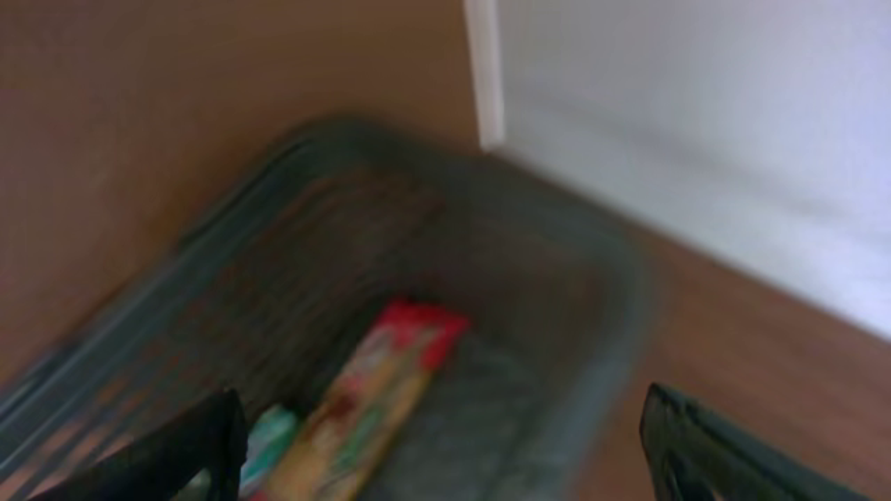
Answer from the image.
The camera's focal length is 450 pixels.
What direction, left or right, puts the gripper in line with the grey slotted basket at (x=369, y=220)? left
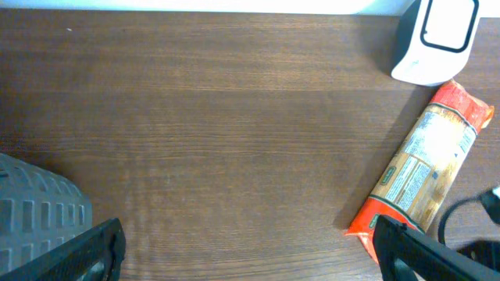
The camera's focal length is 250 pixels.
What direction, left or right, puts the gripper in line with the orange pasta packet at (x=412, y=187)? right
